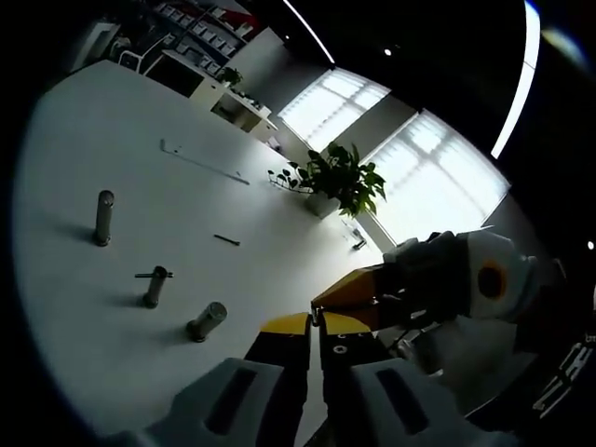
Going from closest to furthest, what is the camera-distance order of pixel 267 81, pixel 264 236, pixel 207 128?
1. pixel 264 236
2. pixel 207 128
3. pixel 267 81

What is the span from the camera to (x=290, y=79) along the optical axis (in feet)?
13.524

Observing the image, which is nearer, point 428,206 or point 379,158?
point 428,206

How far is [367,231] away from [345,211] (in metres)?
1.705

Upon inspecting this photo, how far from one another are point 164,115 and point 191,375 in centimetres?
65.7

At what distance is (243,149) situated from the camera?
2.529 feet

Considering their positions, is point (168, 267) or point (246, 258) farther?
point (246, 258)

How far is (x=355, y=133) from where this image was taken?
286.2 centimetres

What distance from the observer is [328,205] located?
87.4 cm

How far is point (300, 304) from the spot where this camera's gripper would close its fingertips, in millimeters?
267

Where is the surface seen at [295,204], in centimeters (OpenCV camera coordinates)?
(-6.4, -9.2, 79.8)

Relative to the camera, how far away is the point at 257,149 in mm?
958

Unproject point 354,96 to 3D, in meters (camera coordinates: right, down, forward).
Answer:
(0.830, -2.523, 3.135)

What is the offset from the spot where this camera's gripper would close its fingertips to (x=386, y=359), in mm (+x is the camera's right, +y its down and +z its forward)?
(25, -8, -58)

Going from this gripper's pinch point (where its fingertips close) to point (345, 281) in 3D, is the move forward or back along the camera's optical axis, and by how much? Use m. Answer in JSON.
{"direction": "forward", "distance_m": 0.018}

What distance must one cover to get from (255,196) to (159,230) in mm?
354

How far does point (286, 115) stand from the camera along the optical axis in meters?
3.897

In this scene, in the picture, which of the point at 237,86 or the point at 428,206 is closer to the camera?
the point at 428,206

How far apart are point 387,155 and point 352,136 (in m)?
0.674

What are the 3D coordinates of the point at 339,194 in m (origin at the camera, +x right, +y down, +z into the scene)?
(0.121, -0.141, 0.833)

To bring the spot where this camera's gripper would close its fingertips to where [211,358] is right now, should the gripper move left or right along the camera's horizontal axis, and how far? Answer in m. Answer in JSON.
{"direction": "left", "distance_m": 0.113}

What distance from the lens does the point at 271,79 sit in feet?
14.118

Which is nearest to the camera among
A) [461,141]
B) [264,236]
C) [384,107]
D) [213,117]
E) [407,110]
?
[264,236]

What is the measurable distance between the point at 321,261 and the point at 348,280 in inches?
18.30

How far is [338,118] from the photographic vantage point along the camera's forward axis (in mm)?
3203

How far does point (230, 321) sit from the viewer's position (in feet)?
0.720

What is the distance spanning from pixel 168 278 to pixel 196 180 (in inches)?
10.00
